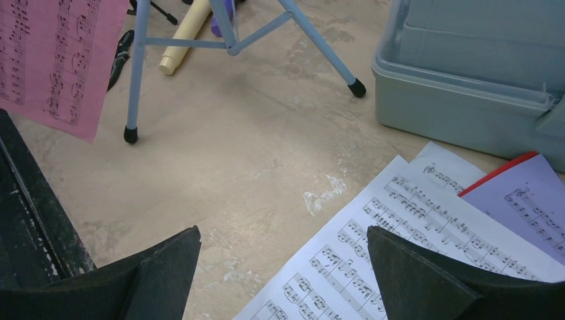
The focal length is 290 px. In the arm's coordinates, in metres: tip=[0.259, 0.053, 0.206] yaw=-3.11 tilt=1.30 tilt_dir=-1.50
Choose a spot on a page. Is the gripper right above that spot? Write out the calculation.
Page: pixel (322, 287)
Going straight down, the gripper lands at: (311, 292)
Gap right in the image ≈ 0.013 m
Gap up in the image ≈ 0.005 m
Image right, in the arm's axes = (cos(yaw), sin(yaw)) = (cos(-3.11), sin(-3.11)) = (-1.000, -0.032)
Image up, in the arm's axes = (-sin(yaw), cos(yaw)) = (0.032, -1.000)
Move = gap right × image right + gap up × image up = 0.013 × (-1.000, -0.032) + 0.005 × (0.032, -1.000) = (-0.013, -0.005) m
Goal = tip + move = (0.259, 0.053) + (-0.013, -0.005) = (0.246, 0.048) m
Length of the move = √((-0.013)² + (-0.005)²) = 0.014 m
Lined up (within 0.02 m)? 0.014 < 0.02, so yes
